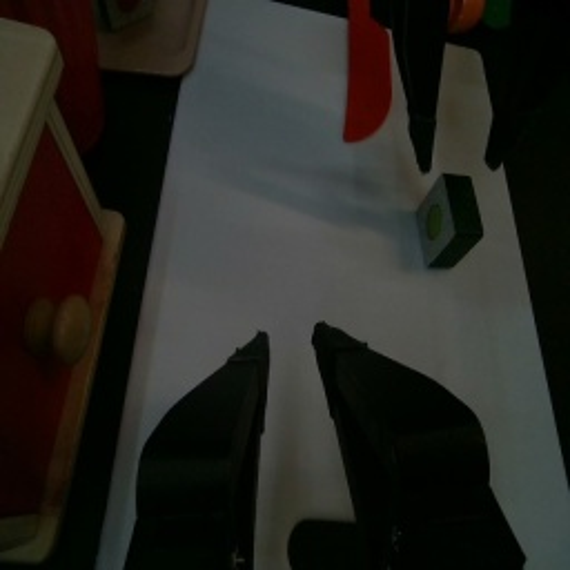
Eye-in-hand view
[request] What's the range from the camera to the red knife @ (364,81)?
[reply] 29.3 cm
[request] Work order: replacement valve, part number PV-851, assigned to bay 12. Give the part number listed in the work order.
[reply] PV-851
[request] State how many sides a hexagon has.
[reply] A hexagon has six sides.
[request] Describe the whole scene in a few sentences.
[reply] A dimly lit white board lies on a dark surface, with black gripper fingers reaching over it from the bottom and a second pair of dark pointed tips at the upper right. A red blade-shaped object and a small dark block with a green circle on its face are near the top and right of the board. On the left is a red panel with a round wooden knob and a pale top.
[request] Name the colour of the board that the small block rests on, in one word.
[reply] White
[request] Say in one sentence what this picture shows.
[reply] It shows black gripper fingers over a white board that has a red blade-shaped object and a small block with a green circle on it.
